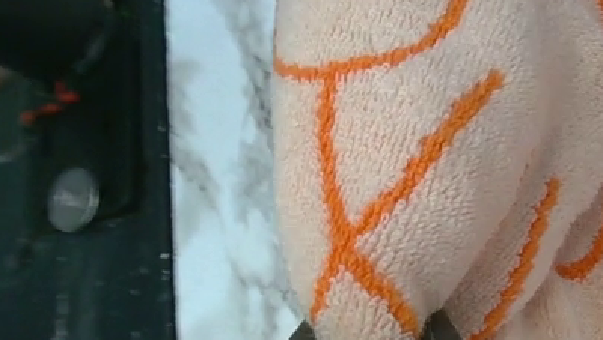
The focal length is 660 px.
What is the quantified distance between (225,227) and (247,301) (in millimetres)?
33

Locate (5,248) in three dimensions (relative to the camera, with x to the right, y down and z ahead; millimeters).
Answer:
(-144, 40, 347)

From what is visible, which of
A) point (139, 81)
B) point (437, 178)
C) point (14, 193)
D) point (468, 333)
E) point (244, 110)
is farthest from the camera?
point (14, 193)

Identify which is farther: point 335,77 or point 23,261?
point 23,261

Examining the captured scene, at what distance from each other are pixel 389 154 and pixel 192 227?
179 millimetres

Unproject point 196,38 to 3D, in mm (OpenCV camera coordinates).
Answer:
(-45, -58, 311)

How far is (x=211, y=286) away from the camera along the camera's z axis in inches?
10.63

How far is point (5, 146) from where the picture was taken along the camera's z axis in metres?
0.368

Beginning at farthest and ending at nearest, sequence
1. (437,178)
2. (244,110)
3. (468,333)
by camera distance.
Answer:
(244,110), (468,333), (437,178)

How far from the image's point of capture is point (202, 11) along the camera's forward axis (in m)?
0.313

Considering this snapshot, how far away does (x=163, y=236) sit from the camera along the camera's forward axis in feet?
0.958

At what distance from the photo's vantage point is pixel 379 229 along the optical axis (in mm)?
114

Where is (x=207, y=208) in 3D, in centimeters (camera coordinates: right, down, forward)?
(-3.8, 1.7, 28.2)

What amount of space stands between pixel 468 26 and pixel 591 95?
0.146ft

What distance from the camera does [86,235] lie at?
31.8 cm

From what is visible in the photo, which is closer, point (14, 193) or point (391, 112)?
point (391, 112)

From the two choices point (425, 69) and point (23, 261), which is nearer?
point (425, 69)

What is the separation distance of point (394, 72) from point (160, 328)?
0.193 m

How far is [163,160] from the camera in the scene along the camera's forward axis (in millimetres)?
304

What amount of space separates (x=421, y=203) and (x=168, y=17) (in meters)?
0.238

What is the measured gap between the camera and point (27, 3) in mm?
302

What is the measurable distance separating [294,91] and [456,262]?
46 millimetres

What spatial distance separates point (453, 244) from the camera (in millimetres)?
117
